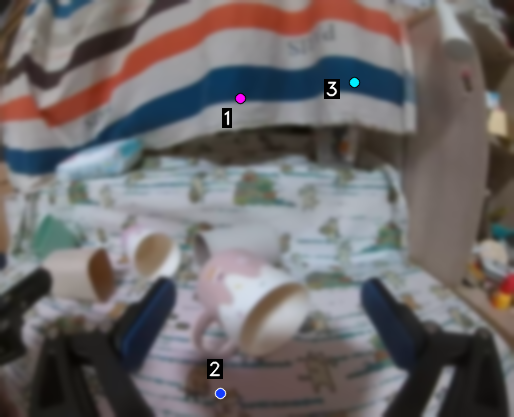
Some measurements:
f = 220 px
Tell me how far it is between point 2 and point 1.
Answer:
0.382 m
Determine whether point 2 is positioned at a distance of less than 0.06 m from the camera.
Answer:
no
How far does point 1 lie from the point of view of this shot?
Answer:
0.328 m
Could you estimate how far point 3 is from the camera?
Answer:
0.284 m
